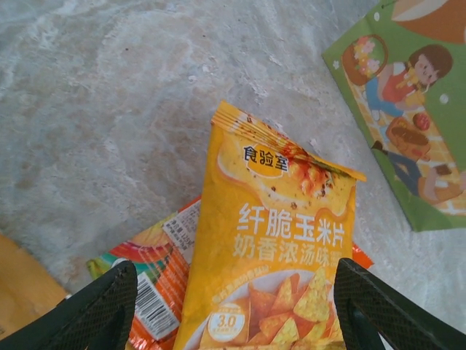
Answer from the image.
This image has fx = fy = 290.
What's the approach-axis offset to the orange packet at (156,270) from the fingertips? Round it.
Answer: About 5 cm.
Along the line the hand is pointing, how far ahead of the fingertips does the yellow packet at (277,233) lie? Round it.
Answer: Approximately 6 cm.
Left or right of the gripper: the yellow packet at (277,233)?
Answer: From what I can see, right.
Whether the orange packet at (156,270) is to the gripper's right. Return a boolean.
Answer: false
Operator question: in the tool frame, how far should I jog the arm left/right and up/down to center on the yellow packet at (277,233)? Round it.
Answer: The in-plane displacement from the gripper axis to the yellow packet at (277,233) amounts to 2 cm right and 3 cm down.
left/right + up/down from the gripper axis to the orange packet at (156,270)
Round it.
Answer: Move the gripper 4 cm left and 5 cm down.
